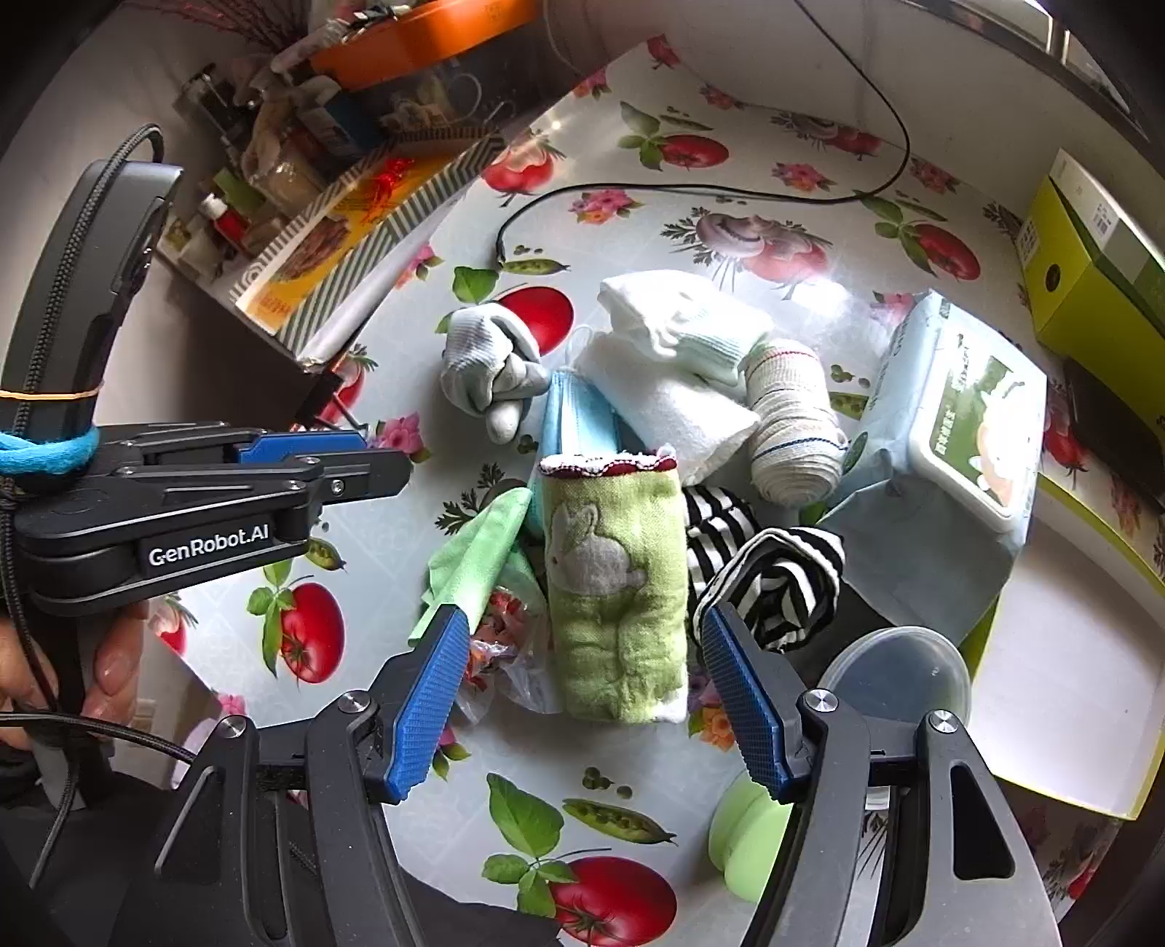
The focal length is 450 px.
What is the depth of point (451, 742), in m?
0.207
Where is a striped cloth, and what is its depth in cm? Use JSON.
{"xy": [783, 577], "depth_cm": 16.1}
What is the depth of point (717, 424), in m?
0.190
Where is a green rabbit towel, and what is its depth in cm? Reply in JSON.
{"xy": [612, 514], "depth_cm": 16.1}
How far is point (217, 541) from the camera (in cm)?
7.8
